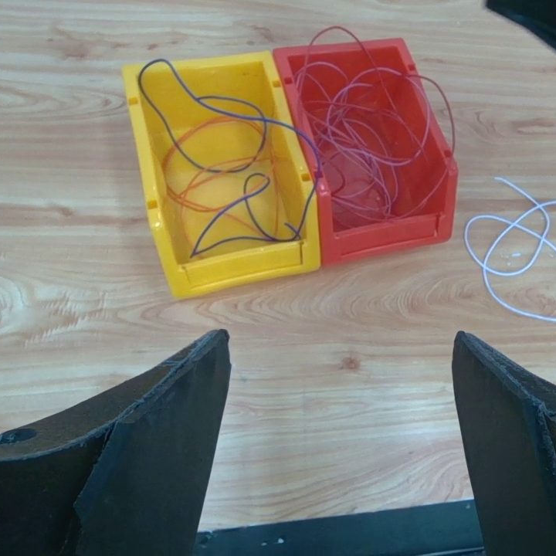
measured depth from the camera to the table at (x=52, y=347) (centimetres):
38
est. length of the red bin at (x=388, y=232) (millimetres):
184
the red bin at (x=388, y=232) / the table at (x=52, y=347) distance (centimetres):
28
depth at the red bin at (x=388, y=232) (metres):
0.42
